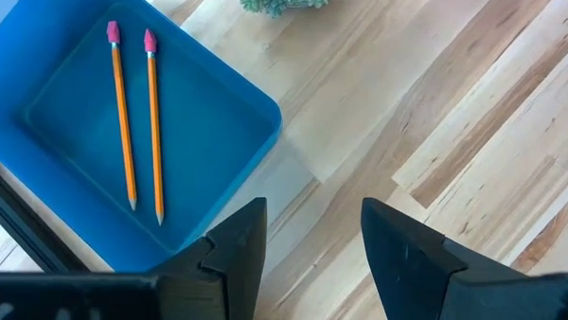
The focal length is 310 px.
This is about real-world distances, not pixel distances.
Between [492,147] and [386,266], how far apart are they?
26.5 centimetres

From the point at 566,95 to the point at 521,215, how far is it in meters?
0.121

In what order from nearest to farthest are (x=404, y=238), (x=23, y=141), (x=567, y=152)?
(x=404, y=238)
(x=567, y=152)
(x=23, y=141)

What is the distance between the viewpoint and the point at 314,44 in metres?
0.310

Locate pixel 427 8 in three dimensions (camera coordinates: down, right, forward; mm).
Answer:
(-151, 143, 299)

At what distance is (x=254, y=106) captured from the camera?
0.310 m

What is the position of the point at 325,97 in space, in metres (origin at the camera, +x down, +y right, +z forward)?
(-0.063, 0.041, 0.306)

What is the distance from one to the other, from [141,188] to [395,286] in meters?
0.299

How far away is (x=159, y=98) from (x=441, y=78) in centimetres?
28.7

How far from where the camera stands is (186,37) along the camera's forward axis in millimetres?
270

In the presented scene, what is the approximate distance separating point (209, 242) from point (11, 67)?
0.360 metres

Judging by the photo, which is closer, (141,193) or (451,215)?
(451,215)

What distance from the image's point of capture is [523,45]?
28.6 centimetres

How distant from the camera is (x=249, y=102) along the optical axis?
0.312 m

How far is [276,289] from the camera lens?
0.301 metres

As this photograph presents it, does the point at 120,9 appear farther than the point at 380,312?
Yes

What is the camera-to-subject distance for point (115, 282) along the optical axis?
3.5 cm

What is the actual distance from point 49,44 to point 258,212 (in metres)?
0.351

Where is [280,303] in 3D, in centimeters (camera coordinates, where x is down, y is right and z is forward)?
(14.1, -0.3, 30.0)

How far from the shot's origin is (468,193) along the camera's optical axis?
28.4 centimetres

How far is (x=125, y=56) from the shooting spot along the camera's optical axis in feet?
1.092

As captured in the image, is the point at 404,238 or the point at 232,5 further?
the point at 232,5

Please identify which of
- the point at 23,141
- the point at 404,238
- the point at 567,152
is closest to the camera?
the point at 404,238
